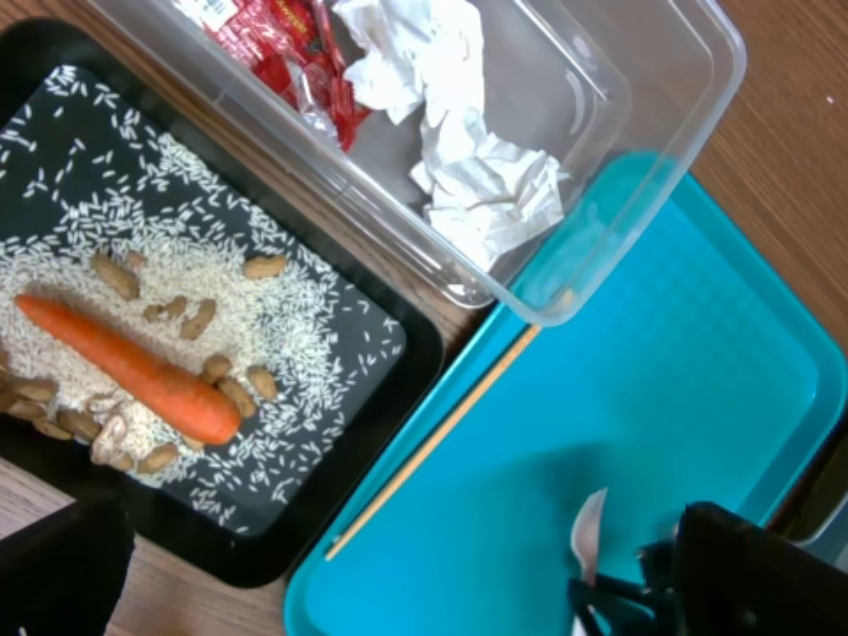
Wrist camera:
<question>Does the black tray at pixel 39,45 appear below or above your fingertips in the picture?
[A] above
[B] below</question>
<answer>A</answer>
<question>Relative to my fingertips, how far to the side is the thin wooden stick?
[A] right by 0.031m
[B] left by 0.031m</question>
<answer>A</answer>
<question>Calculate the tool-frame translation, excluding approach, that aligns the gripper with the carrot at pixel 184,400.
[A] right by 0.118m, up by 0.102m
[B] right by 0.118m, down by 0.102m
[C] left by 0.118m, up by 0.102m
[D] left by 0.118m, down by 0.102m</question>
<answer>D</answer>
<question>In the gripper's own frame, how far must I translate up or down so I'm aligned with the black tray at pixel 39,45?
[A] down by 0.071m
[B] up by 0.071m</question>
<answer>B</answer>
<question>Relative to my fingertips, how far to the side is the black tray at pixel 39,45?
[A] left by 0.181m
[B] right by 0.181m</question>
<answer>A</answer>
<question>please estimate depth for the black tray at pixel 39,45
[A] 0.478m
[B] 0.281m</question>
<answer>B</answer>
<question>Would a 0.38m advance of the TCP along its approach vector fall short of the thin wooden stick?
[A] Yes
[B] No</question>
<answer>B</answer>
